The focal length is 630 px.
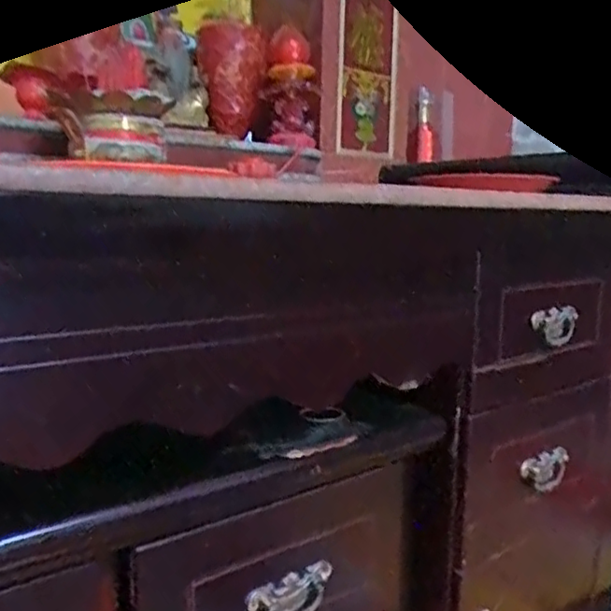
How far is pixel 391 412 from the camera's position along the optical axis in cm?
60.9

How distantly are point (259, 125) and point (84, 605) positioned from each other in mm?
1051

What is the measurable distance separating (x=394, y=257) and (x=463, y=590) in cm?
37.2

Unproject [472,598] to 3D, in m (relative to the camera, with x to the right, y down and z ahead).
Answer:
(0.183, 0.322, 0.687)

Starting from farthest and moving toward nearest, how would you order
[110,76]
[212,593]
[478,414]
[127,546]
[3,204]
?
1. [110,76]
2. [478,414]
3. [212,593]
4. [127,546]
5. [3,204]

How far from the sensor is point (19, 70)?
0.844 metres

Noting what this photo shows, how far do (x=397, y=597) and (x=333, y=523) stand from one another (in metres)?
0.127

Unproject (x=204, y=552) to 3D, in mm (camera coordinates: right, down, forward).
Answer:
(-82, 199, 504)

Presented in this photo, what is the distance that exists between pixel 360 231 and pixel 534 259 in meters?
0.237

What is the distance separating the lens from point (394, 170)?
1.326 m

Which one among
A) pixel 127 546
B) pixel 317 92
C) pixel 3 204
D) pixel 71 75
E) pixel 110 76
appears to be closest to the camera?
pixel 3 204

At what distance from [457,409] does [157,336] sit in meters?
0.357

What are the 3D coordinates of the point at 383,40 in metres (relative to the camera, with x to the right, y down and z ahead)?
(0.156, -0.528, 1.247)

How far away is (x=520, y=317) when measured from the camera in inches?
27.34

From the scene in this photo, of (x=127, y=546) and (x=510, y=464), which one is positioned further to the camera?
(x=510, y=464)

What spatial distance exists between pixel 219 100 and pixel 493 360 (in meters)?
0.831

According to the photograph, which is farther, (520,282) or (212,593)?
(520,282)

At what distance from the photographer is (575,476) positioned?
2.631 ft

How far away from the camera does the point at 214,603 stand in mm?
528

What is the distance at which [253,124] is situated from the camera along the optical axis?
1300mm

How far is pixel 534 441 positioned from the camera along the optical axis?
0.747m

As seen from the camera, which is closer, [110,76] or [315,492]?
[315,492]

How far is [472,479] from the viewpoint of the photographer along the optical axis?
67.5 cm
